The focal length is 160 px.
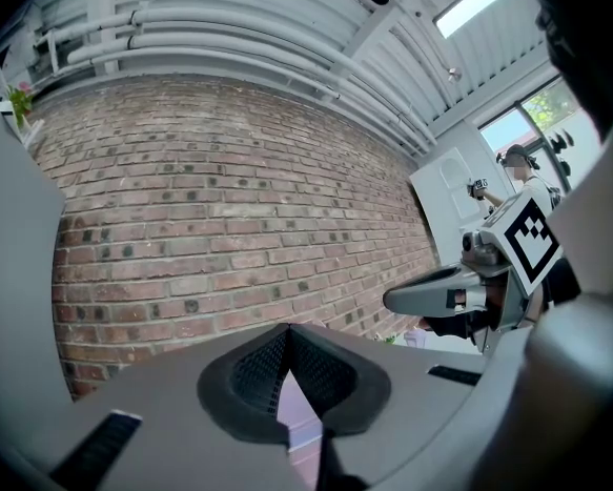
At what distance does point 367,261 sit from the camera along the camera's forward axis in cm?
77.0

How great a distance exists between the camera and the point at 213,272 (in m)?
0.416

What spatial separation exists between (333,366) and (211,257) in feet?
1.527

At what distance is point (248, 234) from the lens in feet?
1.650

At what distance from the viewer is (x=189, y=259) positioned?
0.386 meters

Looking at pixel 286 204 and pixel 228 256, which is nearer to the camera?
pixel 228 256

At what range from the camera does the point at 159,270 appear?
1.093ft

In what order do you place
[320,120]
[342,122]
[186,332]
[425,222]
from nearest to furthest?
1. [186,332]
2. [320,120]
3. [342,122]
4. [425,222]

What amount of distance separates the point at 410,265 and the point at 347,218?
0.632m

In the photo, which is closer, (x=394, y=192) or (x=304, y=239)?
(x=304, y=239)

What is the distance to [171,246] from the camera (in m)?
0.368

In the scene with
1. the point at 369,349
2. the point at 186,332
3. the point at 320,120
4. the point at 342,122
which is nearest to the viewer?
the point at 369,349

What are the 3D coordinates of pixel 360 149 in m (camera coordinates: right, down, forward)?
(0.436, -0.757, 1.130)

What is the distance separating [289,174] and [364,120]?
1.380 metres

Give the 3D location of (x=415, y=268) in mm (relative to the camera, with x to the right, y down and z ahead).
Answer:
(800, 167, 1045)

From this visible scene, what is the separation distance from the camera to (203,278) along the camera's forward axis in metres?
0.395

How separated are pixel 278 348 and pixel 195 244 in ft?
1.497

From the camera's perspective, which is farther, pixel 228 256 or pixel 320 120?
pixel 320 120

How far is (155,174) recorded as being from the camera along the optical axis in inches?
14.80

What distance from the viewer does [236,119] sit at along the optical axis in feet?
2.008

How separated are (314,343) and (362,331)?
694 millimetres

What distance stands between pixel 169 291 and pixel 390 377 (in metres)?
0.504

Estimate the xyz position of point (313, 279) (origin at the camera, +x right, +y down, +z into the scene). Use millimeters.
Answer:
(28, 125, 583)
